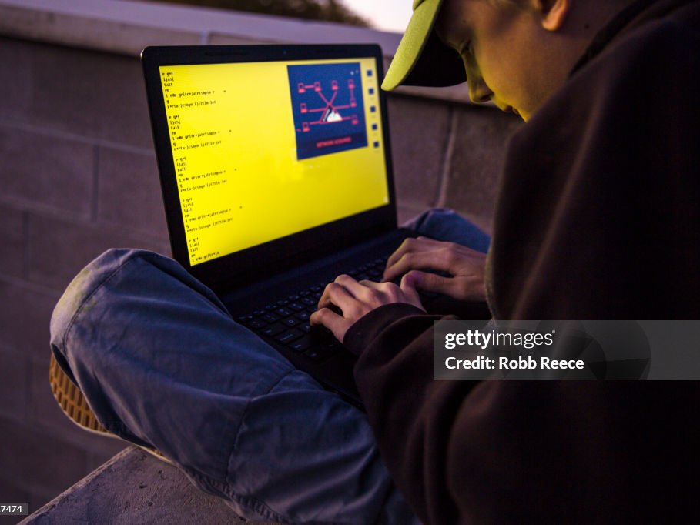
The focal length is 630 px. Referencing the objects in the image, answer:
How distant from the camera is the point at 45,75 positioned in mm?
1889

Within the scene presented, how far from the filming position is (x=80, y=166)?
1.94 meters

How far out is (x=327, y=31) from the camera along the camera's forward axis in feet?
5.79

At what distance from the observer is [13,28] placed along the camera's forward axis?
6.09ft

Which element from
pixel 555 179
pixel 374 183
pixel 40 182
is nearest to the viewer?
pixel 555 179

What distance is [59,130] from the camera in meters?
1.93

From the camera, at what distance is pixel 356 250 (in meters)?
1.11

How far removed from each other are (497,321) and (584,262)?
124mm

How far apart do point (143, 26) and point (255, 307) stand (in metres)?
1.17

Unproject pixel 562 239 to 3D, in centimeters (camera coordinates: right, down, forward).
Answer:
(15, -2, 45)

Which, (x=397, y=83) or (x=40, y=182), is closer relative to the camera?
(x=397, y=83)

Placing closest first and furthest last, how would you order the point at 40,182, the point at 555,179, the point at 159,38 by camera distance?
the point at 555,179 < the point at 159,38 < the point at 40,182

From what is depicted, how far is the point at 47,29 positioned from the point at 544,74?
168 centimetres

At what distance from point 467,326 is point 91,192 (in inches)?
64.3

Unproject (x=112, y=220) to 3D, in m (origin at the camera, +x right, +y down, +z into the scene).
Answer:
(-0.73, -0.13, 1.95)

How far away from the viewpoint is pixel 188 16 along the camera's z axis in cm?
187

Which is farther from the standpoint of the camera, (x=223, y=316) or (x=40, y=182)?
(x=40, y=182)

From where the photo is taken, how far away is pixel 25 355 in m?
2.21

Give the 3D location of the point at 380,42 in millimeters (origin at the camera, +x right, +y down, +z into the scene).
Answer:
(78, -557, 1609)

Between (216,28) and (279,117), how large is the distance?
2.94 ft

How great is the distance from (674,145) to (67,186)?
191 centimetres

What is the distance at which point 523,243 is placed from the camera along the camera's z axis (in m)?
0.50
